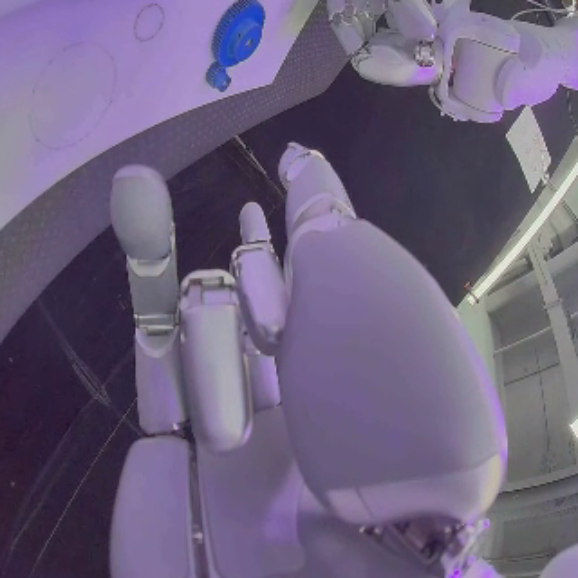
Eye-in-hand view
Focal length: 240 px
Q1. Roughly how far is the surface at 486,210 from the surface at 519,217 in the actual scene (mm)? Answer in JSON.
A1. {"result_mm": 221}

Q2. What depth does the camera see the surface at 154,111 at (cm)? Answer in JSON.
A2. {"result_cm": 18}

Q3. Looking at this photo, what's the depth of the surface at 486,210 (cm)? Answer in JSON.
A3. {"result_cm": 90}

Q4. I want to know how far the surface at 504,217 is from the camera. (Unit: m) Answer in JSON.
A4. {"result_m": 0.88}

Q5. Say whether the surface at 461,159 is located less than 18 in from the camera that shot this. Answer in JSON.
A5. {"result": false}

